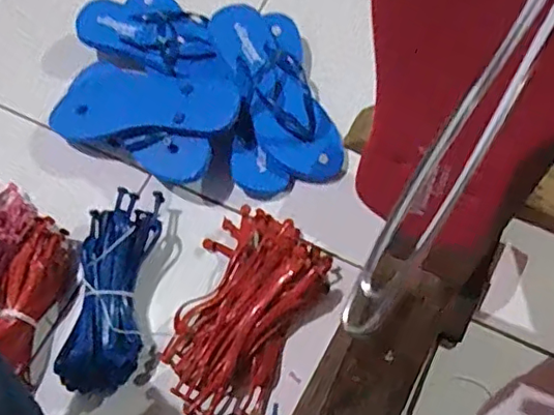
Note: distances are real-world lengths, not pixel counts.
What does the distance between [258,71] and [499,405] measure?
46.7 centimetres

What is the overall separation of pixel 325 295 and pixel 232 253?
11.8 cm

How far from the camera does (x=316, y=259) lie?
672 mm

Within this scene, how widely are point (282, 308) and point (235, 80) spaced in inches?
11.51

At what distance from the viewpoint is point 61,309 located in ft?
2.28

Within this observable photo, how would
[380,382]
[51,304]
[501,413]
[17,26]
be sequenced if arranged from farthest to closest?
[17,26] → [51,304] → [501,413] → [380,382]

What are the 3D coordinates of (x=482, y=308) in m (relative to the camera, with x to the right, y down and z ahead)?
(0.229, 0.113, 0.657)

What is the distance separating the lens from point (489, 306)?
658 millimetres

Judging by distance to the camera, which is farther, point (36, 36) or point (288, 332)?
point (36, 36)

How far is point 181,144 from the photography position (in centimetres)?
70.2

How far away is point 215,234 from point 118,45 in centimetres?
29.2

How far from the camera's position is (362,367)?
51.2 centimetres

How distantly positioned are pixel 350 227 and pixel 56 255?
342 mm

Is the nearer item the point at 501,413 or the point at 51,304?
the point at 501,413

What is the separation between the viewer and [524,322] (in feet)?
2.13

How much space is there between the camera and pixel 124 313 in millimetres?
643

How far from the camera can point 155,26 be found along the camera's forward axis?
0.77m

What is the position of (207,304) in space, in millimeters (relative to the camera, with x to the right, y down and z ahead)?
(-77, 108, 662)

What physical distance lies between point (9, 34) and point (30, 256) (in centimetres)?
50.1

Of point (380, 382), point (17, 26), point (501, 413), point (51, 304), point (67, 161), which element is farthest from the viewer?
point (17, 26)

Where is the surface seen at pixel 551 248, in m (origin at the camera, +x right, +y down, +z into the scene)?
(0.317, 0.048, 0.679)

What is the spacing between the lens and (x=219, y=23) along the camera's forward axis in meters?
0.75
